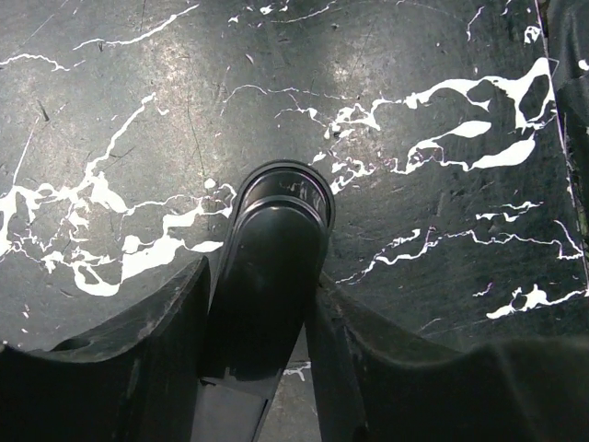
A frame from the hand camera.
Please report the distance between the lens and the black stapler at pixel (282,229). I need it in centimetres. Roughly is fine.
I'd say 11 centimetres.

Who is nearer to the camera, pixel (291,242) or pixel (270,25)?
It looks like pixel (291,242) is nearer.

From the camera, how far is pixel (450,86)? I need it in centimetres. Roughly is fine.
Pixel (450,86) sits about 17 centimetres away.

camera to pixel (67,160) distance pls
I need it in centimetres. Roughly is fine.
About 16 centimetres.

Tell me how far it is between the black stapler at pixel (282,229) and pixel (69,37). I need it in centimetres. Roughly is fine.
roughly 13 centimetres

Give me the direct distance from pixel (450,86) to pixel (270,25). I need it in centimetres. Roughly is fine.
About 8 centimetres, straight-line.

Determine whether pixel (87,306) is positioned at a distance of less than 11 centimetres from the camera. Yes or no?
No

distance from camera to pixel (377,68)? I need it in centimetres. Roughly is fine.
16 centimetres or so.

